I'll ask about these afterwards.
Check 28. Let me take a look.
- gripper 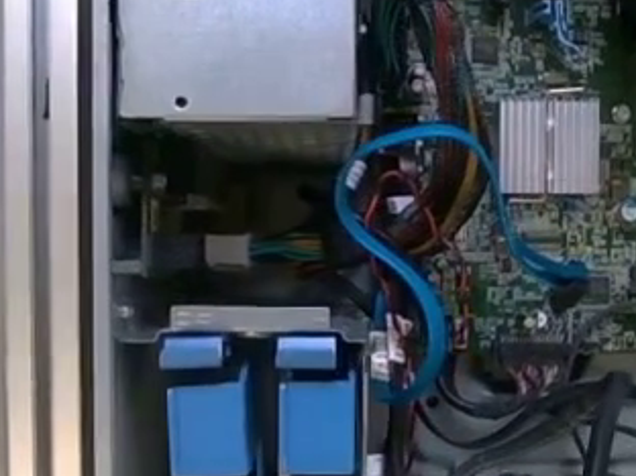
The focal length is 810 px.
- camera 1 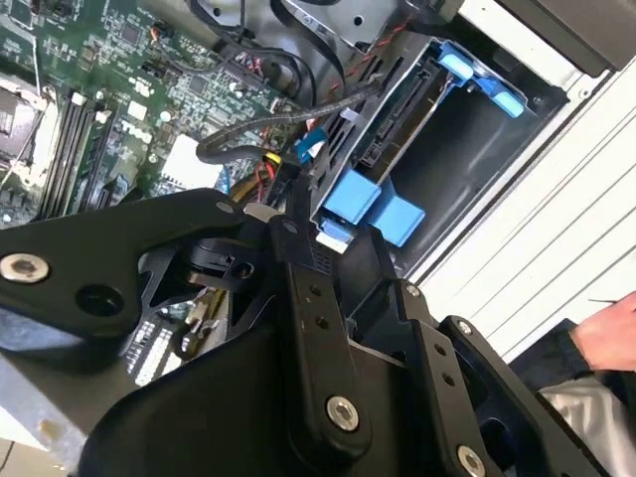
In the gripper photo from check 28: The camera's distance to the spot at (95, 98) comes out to 20.9 cm.
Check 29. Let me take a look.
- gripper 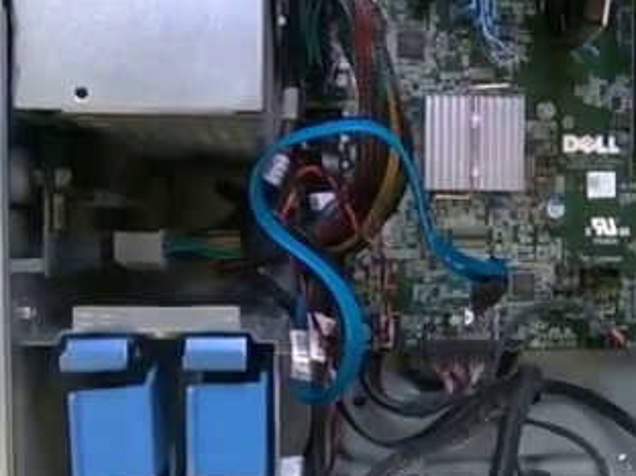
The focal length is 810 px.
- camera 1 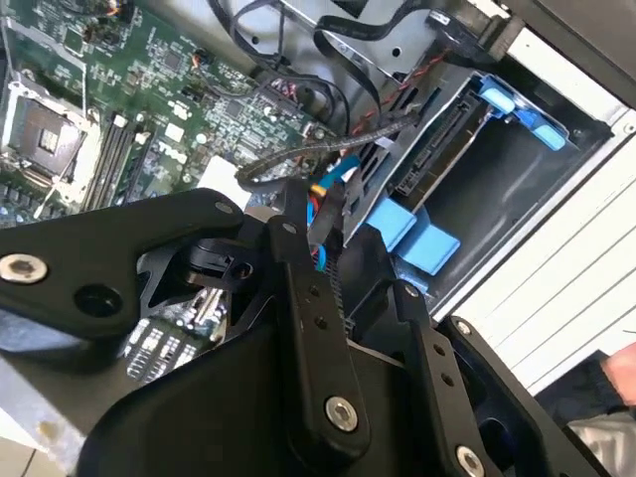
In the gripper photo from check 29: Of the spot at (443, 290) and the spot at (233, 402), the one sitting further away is the spot at (443, 290).
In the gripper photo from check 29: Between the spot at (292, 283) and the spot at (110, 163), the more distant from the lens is the spot at (292, 283).
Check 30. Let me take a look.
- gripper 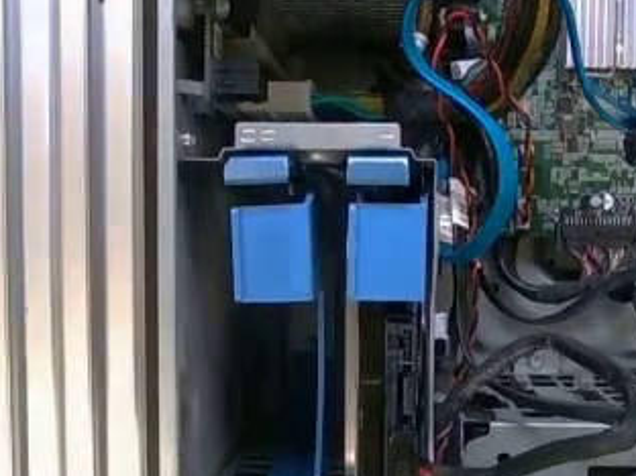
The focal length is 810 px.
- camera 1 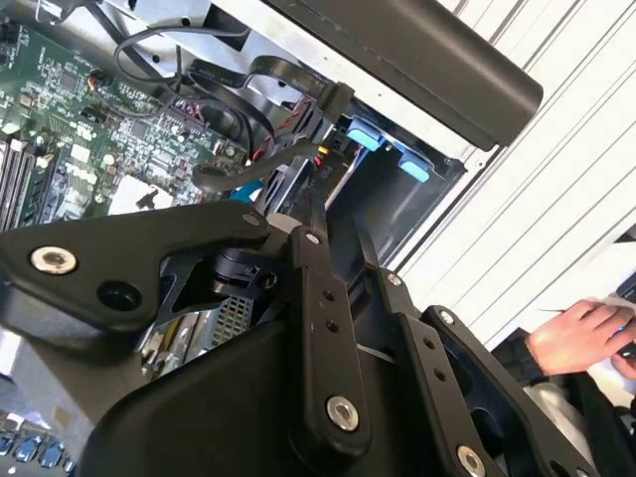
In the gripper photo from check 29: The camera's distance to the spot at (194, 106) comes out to 20.7 cm.
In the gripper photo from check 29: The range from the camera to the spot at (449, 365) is 34.9 cm.
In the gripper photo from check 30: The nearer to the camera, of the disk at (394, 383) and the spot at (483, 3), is the disk at (394, 383).
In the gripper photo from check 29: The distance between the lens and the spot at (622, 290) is 36.0 cm.
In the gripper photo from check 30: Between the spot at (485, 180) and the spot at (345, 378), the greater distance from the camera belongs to the spot at (485, 180).
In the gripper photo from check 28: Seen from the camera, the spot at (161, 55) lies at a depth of 21.4 cm.
